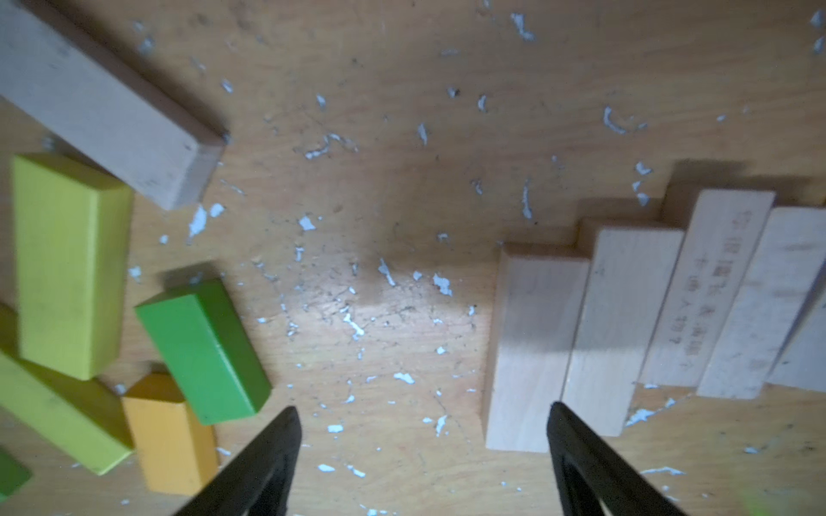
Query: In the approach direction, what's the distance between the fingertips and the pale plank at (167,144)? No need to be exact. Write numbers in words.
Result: Four centimetres
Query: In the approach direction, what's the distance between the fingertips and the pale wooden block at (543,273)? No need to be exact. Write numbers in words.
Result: Three centimetres
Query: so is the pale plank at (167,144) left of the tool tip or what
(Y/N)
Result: Y
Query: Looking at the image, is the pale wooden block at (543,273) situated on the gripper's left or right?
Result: Right
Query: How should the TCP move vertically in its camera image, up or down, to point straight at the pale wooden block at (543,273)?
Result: Up
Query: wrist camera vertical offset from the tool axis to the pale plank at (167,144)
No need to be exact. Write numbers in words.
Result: Up eight centimetres
